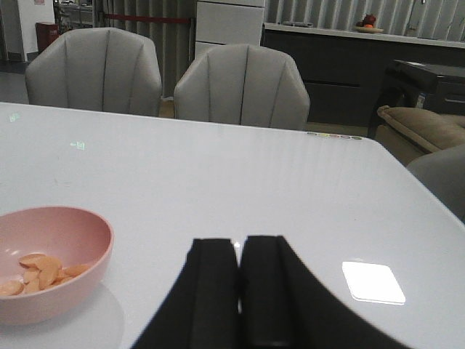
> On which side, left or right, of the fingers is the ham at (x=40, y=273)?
left
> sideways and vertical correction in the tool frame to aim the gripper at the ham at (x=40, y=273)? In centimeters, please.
left by 18.9 cm / down by 14.9 cm
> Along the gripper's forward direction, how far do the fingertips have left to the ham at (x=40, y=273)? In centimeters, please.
~19.2 cm
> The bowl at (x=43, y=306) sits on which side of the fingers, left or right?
left
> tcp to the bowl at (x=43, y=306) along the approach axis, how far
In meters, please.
~0.124 m
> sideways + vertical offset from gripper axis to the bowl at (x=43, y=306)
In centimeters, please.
left by 14.8 cm / down by 12.8 cm
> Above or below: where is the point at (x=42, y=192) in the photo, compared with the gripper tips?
above
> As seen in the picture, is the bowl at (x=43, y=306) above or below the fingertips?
below
